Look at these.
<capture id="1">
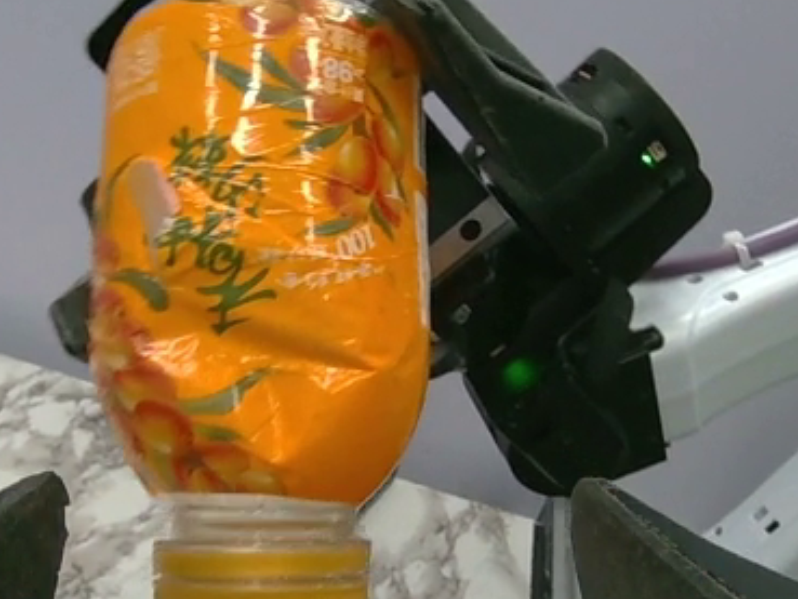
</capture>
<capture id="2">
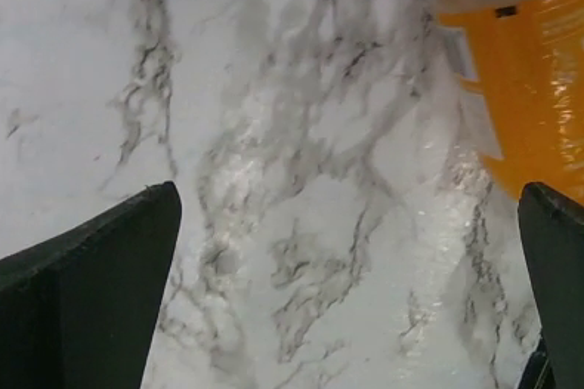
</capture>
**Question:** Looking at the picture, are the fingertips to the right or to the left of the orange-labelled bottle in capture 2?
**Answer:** left

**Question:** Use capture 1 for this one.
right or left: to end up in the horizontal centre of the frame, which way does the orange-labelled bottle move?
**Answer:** right

